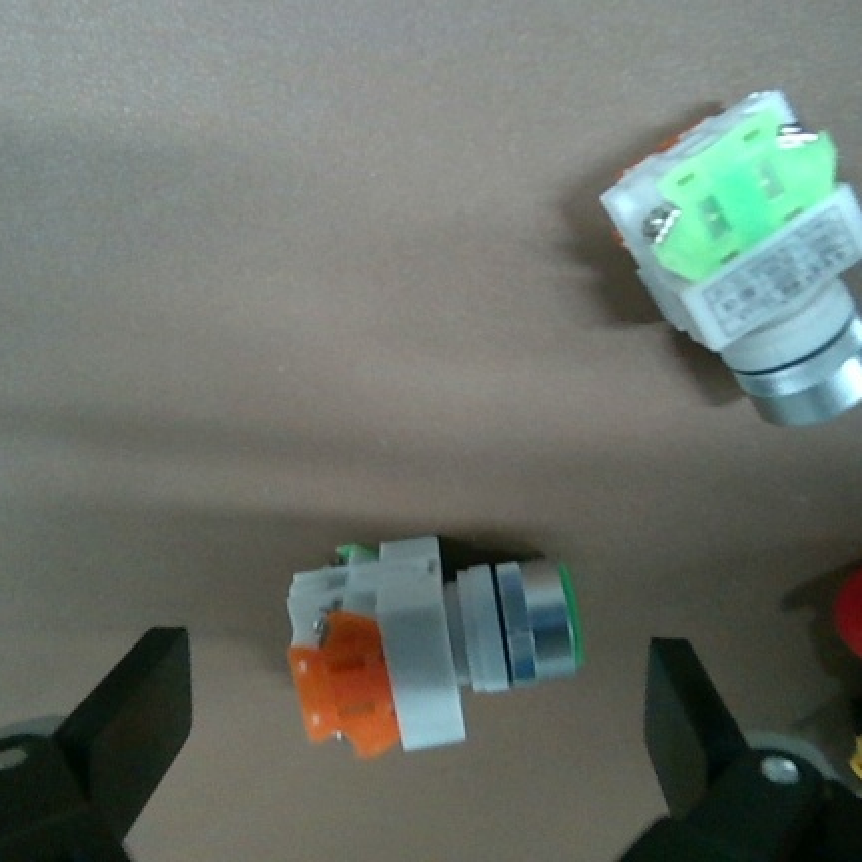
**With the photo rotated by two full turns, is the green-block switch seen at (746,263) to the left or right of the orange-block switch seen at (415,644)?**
right

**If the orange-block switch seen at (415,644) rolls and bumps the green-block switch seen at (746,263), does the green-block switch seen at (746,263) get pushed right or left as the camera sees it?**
right

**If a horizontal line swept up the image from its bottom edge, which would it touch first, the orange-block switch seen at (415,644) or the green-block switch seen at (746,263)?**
the orange-block switch

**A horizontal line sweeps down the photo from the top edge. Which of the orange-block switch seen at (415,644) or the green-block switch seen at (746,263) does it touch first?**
the green-block switch

